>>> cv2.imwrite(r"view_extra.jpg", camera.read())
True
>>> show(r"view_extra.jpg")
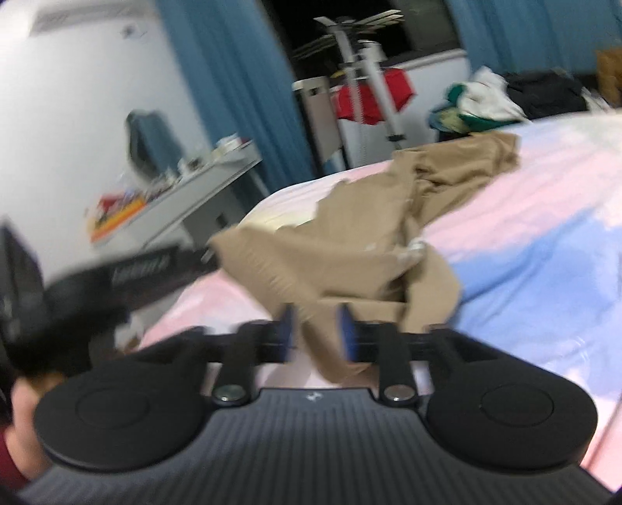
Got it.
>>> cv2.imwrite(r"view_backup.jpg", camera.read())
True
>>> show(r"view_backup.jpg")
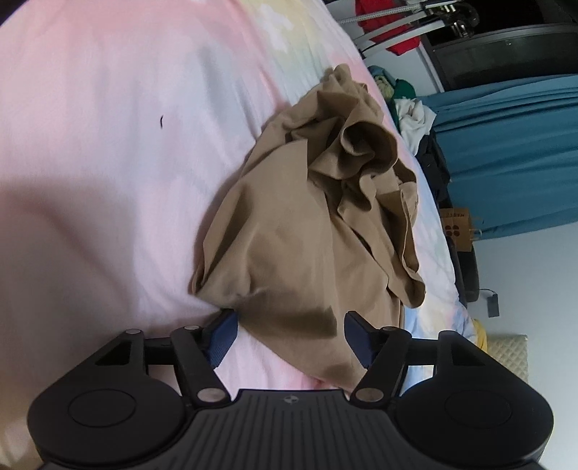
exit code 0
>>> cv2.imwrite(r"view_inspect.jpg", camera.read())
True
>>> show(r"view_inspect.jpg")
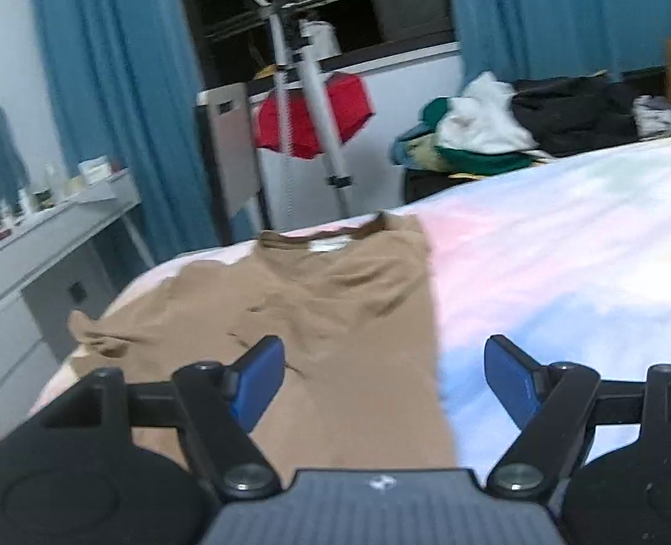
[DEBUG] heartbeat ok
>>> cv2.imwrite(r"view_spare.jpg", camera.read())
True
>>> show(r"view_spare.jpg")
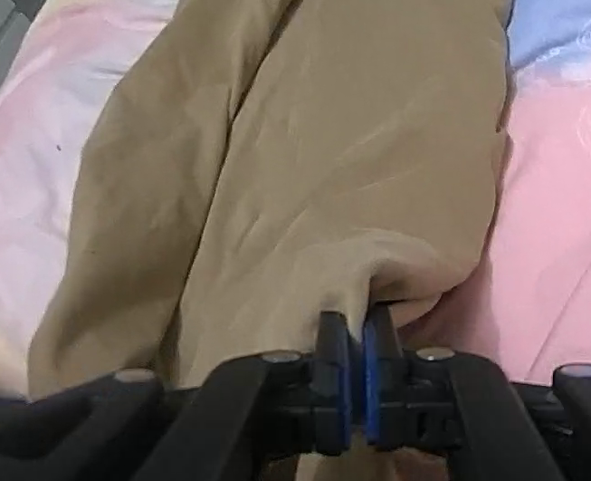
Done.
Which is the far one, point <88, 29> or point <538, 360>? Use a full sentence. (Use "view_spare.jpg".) Of point <88, 29> and point <538, 360>, the one sitting further away is point <88, 29>.
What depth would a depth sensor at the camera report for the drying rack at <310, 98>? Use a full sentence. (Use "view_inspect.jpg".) The camera's distance to the drying rack at <310, 98> comes out to 120.4 centimeters.
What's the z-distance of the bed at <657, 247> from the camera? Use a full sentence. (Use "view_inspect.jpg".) In camera coordinates, the bed at <657, 247> has a depth of 42.5 centimeters.
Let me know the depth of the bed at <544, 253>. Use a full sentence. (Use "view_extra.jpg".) The estimated depth of the bed at <544, 253> from the camera is 23.4 centimeters.
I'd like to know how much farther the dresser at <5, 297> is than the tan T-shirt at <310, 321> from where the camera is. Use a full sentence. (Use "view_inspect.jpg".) The distance from the camera to the dresser at <5, 297> exceeds that to the tan T-shirt at <310, 321> by 63.6 centimeters.
